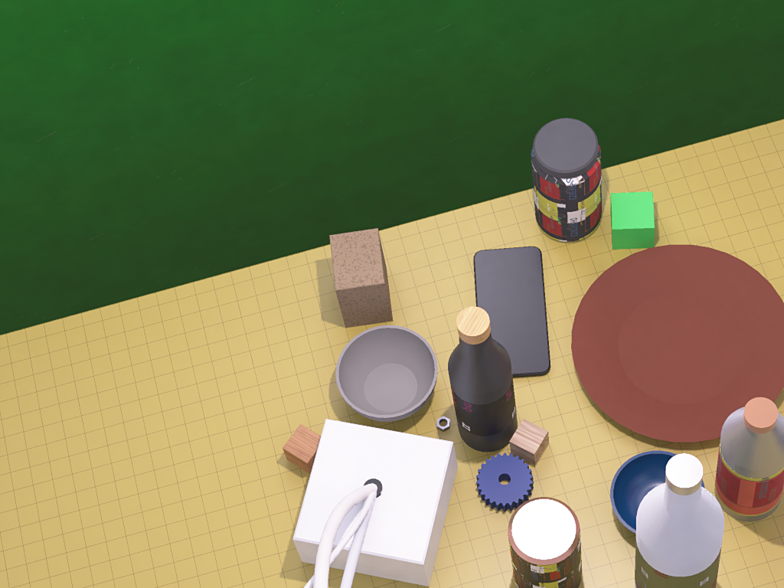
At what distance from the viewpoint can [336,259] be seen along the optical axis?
194.5 cm

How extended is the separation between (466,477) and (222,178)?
0.634 metres

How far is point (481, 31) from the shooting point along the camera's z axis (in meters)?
2.249

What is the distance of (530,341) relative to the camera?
6.448 ft

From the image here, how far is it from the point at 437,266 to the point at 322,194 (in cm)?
47.1

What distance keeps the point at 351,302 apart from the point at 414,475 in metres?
0.207

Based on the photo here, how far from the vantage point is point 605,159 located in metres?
2.570

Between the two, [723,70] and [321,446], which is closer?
[321,446]

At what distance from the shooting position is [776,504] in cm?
184.8

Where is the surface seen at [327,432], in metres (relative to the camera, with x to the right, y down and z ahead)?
(-0.063, 0.135, 1.878)

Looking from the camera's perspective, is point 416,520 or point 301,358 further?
point 301,358

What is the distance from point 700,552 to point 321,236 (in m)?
1.018

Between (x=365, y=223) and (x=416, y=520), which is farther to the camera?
(x=365, y=223)

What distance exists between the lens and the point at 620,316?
6.464 feet

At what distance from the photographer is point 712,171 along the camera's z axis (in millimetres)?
2046

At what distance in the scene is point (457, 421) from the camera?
1.908 m

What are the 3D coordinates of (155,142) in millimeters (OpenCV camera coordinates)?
(-280, -179, 2275)
